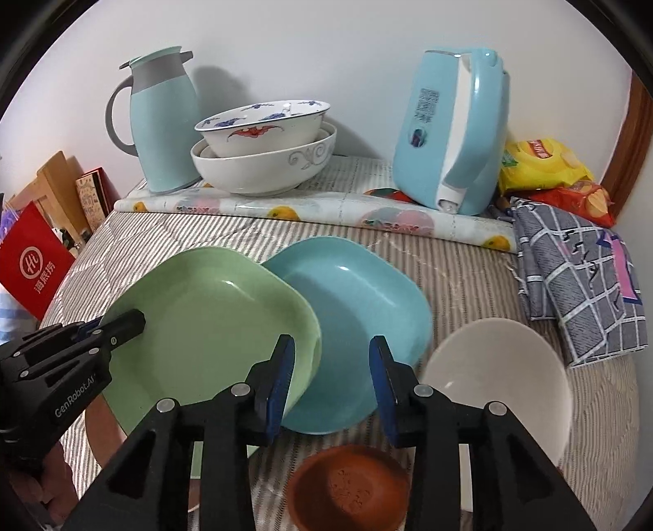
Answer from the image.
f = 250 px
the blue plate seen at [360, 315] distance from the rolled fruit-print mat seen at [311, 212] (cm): 13
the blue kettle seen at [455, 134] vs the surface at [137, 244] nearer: blue kettle seen at [455, 134]
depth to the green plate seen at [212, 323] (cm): 16
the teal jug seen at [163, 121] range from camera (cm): 27
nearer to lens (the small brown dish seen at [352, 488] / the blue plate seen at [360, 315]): small brown dish
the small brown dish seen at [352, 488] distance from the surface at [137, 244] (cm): 36
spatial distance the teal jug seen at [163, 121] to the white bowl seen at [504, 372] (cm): 49
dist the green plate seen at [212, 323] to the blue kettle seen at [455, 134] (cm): 28
